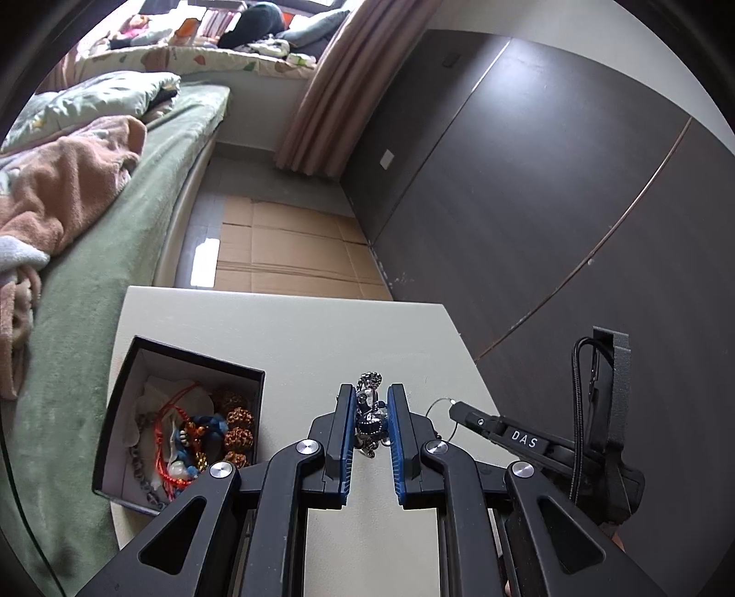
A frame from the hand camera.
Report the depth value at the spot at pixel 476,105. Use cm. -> 74.5 cm
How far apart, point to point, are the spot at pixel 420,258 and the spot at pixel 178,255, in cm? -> 80.4 cm
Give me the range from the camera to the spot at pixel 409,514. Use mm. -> 215 mm
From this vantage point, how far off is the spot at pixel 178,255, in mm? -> 632 mm
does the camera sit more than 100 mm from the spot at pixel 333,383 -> yes
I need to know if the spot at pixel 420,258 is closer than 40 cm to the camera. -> no
